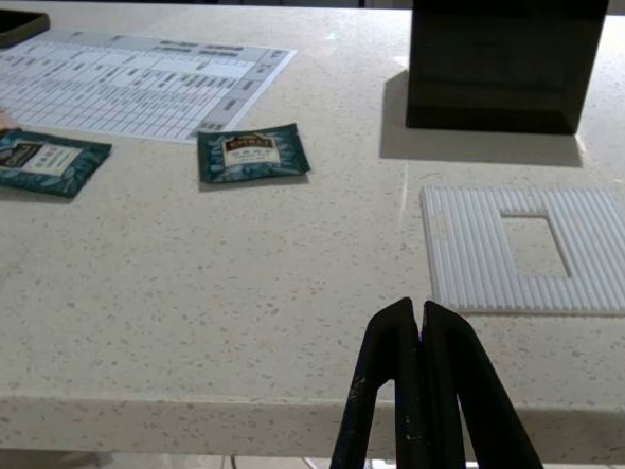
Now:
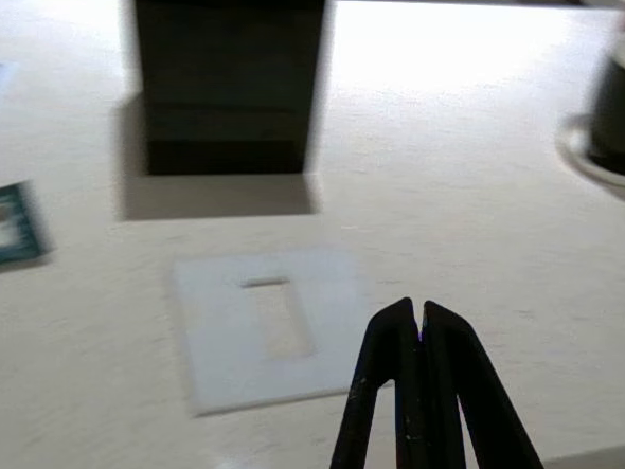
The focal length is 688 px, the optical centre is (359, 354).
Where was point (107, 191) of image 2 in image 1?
[371, 136]
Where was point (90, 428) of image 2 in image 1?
[329, 309]
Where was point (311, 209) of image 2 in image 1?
[578, 163]
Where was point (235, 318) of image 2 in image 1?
[489, 239]
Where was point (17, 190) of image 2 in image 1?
[288, 129]
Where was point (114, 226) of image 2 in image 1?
[374, 161]
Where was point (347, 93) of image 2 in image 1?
[618, 79]
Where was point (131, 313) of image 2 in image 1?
[382, 226]
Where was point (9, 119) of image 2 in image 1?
[288, 85]
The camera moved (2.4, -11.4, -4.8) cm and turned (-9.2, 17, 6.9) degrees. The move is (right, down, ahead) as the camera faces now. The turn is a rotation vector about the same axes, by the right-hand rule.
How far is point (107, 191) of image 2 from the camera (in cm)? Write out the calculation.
Match in image 1: (371, 136)
Lens distortion: small
With the camera's turn undone = (371, 136) rotated by (9.2, -17, -6.9) degrees = (118, 5)
Shift in y = 5 - 191 = -186 px
Pixels from centre = 5 - 354 = -349 px
Depth = (focal length * move down - pixels from centre * move ahead) / shift = (688 * (-11.4) - (-349) * (-4.8)) / (-186) = (-7843.2 - 1675.2) / (-186) = -9518.4 / (-186) = 51.2 cm
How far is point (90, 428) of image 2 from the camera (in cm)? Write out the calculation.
Match in image 1: (329, 309)
Lens distortion: small
With the camera's turn undone = (329, 309) rotated by (9.2, -17, -6.9) degrees = (99, 206)
Shift in y = 206 - 428 = -222 px
Pixels from centre = 206 - 354 = -148 px
Depth = (focal length * move down - pixels from centre * move ahead) / shift = (688 * (-11.4) - (-148) * (-4.8)) / (-222) = (-7843.2 - 710.4) / (-222) = -8553.6 / (-222) = 38.5 cm
